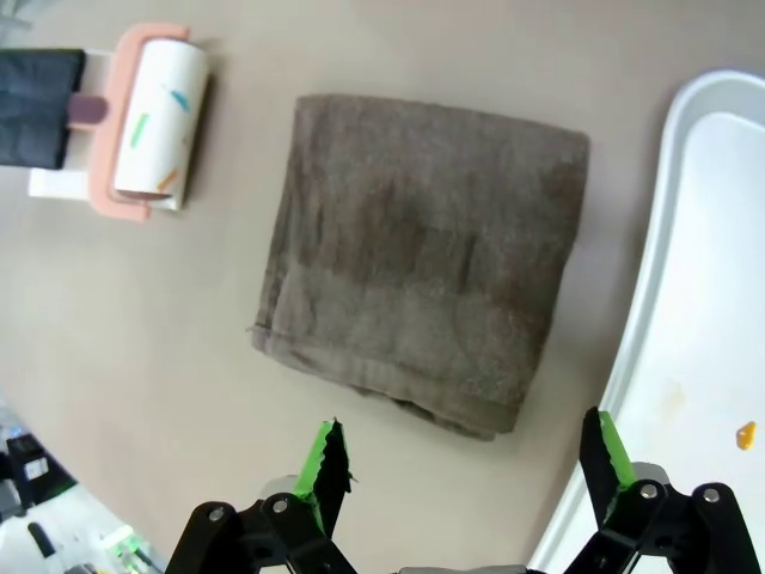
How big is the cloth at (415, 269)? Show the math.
Physical size ≈ 15.3 cm
Edges: (390, 399), (448, 108)
Size in the image = sqrt((448 - 390)^2 + (399 - 108)^2) = 297 px
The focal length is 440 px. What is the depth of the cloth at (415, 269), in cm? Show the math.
Depth = focal length * physical size / size in the image = 440 * 15.3 / 297 = 22.7 cm
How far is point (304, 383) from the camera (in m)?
0.262
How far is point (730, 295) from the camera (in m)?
0.167
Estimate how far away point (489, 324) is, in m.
0.207
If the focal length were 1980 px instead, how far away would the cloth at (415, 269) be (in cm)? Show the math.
Depth = focal length * physical size / size in the image = 1980 * 15.3 / 297 = 102.0 cm
